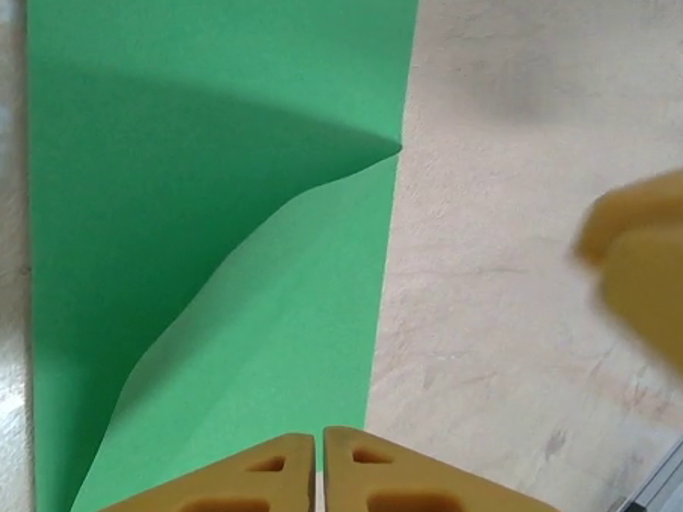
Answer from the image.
How far is point (334, 55) from me, looking through this camera?
Answer:
About 5.4 inches
Find the real distance, not the image one, between point (334, 55) and point (337, 234).
Answer:
About 1.8 inches
Give me the depth of point (381, 396).
Answer:
About 7.4 inches
